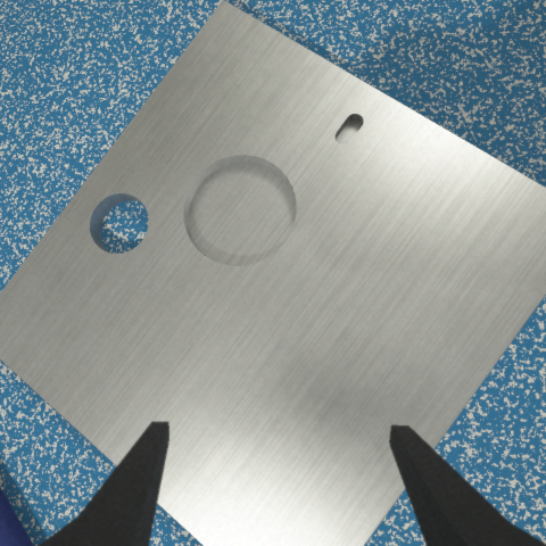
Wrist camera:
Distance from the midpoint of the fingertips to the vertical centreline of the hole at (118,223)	12 centimeters
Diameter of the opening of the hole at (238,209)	5 centimeters
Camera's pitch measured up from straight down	11 degrees
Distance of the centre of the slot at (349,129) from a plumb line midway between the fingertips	12 centimeters
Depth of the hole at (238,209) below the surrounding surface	1 centimeter
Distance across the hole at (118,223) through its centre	3 centimeters
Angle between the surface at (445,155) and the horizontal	0 degrees
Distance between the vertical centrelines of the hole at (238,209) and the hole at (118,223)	6 centimeters
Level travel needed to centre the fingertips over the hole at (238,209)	9 centimeters
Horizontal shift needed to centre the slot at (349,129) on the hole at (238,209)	6 centimeters
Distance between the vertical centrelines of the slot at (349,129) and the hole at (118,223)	12 centimeters
